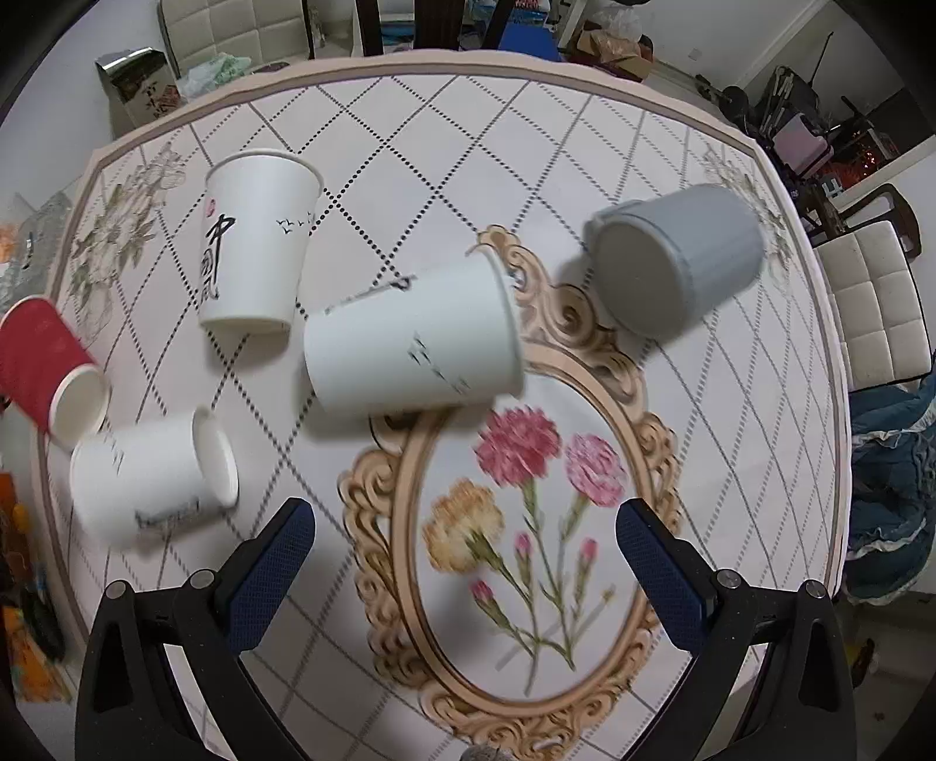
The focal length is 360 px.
Approaching the grey cup at <671, 257> to sweep it apart from the white cup at <433, 339>: come at it from the left or right, in camera terms?
Left
If I nudge the white cup at <433, 339> closer to the grey cup at <671, 257>, which way does it travel in the photo, right or left?
Right
